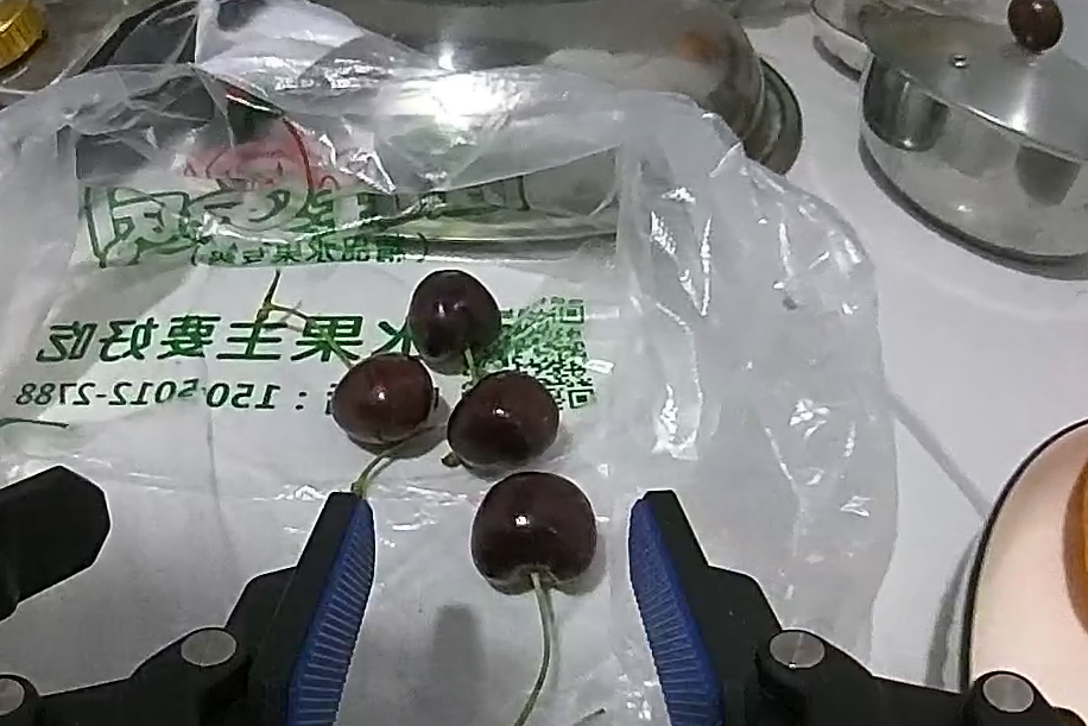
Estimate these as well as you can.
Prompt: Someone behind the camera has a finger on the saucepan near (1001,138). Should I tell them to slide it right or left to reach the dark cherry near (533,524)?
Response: left

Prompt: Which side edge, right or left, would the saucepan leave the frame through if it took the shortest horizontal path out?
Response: right

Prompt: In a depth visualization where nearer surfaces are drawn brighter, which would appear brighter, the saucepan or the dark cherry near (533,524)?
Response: the dark cherry

